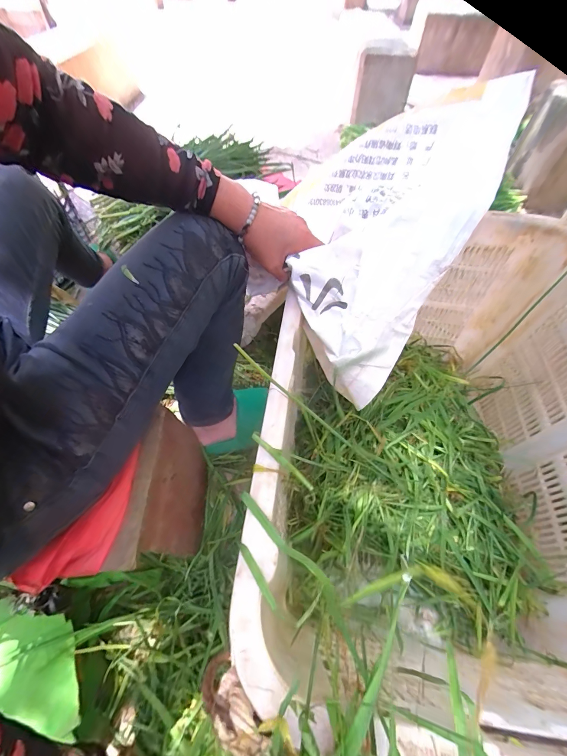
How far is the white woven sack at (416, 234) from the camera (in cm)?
40.4
